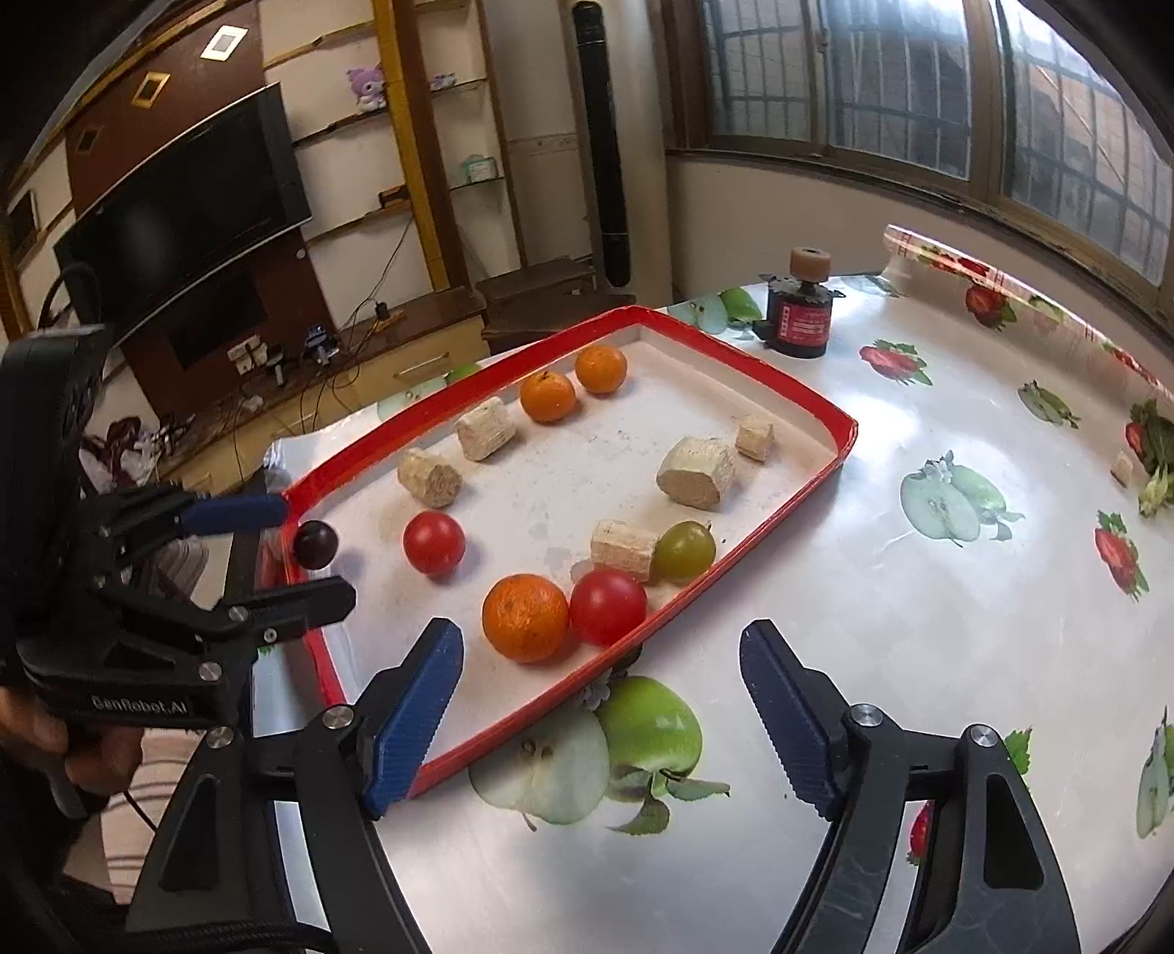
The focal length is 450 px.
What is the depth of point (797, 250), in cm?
29.0
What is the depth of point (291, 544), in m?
0.208
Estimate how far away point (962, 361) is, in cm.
32.9
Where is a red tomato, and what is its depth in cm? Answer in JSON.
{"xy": [609, 601], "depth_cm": 17.4}
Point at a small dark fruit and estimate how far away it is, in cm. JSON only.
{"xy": [315, 541], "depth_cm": 20.2}
